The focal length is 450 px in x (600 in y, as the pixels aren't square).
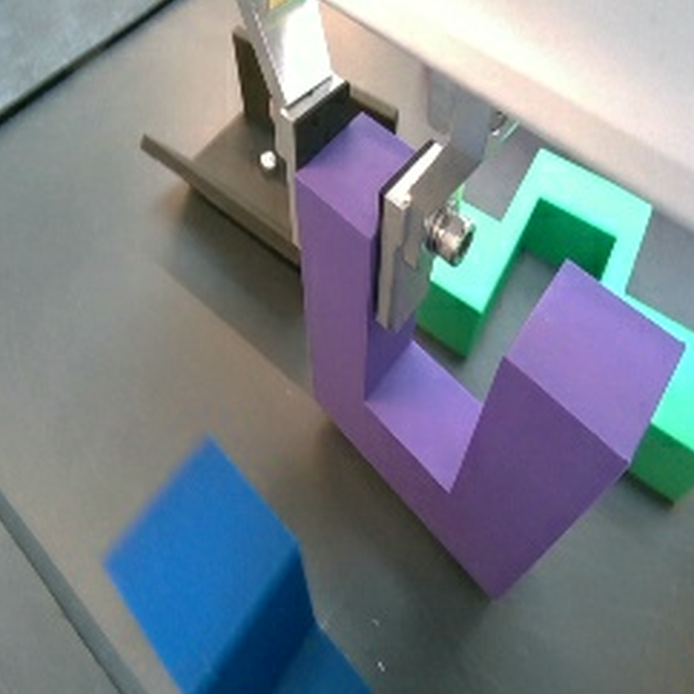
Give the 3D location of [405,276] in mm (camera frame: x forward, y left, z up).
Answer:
(130, -17, 15)

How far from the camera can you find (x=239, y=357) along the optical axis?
233 millimetres

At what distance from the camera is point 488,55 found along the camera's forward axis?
7.0cm

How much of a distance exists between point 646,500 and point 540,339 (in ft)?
0.46

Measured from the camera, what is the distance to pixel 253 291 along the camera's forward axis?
9.92 inches

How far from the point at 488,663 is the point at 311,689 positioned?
0.08m

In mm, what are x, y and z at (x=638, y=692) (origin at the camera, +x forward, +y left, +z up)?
(168, -109, -97)

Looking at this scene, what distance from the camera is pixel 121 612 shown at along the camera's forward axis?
179 mm

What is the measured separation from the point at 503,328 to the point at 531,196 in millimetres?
55

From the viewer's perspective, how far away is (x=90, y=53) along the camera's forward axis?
36.1cm

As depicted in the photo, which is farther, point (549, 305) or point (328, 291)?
point (328, 291)

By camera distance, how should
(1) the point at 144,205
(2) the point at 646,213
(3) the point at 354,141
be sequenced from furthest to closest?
(1) the point at 144,205
(2) the point at 646,213
(3) the point at 354,141

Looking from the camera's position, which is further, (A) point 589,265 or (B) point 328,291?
(A) point 589,265

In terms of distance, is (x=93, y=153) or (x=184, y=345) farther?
(x=93, y=153)

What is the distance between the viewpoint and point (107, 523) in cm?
19.5

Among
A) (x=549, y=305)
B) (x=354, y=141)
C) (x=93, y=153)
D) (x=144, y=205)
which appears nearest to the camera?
(x=549, y=305)

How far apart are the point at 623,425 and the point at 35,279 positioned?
0.29 metres

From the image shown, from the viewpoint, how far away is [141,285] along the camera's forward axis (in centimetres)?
25.5

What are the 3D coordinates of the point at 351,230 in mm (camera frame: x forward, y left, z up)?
(124, -1, 24)

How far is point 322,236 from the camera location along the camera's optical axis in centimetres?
13.7

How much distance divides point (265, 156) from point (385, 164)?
0.17 meters

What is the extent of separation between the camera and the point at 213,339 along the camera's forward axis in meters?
0.24

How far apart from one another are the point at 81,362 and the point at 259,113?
0.538 feet
